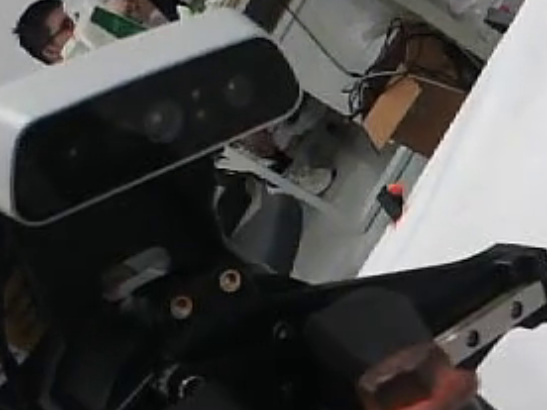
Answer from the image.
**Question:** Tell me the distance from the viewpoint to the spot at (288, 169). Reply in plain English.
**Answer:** Its depth is about 3.61m.

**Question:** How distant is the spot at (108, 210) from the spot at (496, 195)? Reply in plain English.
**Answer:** Close to 0.43m.

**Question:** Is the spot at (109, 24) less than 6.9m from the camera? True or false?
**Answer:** True

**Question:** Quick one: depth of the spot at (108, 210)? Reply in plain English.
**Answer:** It's roughly 0.21m from the lens.

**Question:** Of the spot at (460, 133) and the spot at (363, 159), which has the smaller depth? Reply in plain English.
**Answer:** That's the spot at (460, 133).

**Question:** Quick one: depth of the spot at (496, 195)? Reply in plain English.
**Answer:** Around 0.60m.

